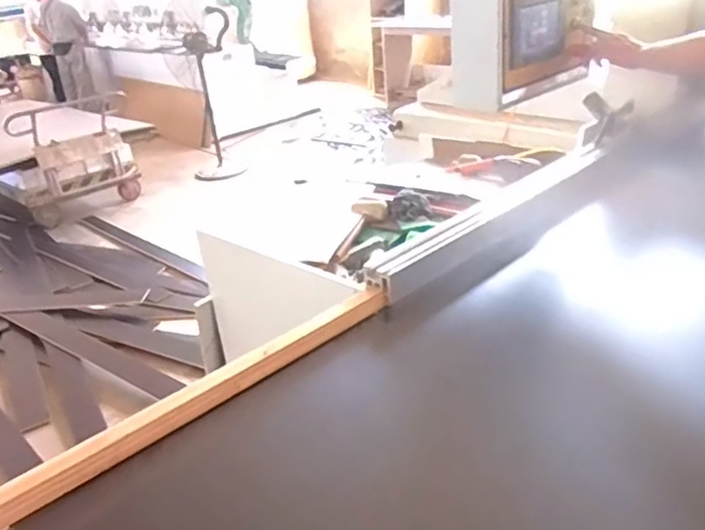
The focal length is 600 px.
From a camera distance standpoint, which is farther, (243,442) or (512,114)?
(512,114)

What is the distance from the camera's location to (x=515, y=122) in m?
2.449

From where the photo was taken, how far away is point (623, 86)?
7.035 feet

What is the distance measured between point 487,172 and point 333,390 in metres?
1.206

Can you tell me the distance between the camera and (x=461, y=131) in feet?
8.374

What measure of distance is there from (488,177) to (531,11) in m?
0.610

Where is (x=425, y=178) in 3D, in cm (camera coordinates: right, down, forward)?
(24.0, -28.3, 199.9)

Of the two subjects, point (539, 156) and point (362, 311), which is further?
point (539, 156)

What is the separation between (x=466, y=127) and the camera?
251.7cm

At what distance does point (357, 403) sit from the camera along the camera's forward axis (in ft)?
2.968

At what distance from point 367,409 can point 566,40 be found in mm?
1127

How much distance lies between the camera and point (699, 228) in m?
1.632

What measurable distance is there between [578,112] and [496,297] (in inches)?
53.34

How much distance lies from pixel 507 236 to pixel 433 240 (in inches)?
8.85

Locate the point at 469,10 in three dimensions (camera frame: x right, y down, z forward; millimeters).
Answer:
(265, -577, 1383)

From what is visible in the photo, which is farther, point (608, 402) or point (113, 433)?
point (608, 402)

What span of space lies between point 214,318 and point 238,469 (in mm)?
969

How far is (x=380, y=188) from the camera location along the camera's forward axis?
1.917m

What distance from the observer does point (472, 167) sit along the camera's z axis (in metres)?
1.947

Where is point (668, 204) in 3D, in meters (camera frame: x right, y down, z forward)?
(0.899, -0.170, 1.722)

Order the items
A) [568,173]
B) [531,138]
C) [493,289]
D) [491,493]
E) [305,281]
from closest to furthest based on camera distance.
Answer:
[491,493]
[493,289]
[568,173]
[305,281]
[531,138]

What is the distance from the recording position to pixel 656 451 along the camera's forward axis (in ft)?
2.974

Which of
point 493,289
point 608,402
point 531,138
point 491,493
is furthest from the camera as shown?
point 531,138
